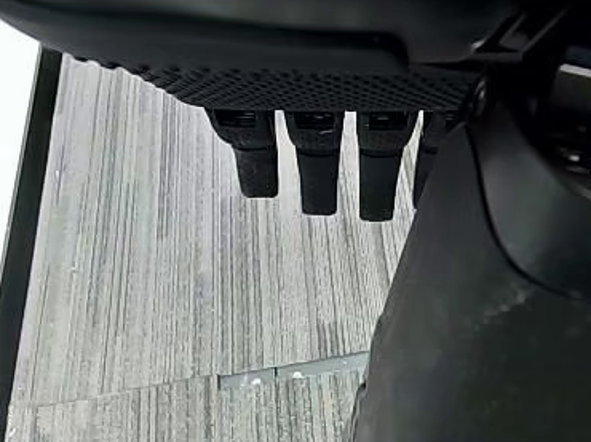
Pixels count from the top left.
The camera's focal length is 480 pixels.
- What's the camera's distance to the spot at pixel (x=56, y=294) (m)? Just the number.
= 0.826
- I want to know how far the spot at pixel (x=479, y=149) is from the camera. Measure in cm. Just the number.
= 6.0
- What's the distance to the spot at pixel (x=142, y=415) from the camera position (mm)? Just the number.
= 687
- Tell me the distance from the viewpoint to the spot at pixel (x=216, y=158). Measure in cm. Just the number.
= 78.5
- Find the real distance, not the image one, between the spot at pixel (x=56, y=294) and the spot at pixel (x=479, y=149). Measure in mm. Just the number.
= 871
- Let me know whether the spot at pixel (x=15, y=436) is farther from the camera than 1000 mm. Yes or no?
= no
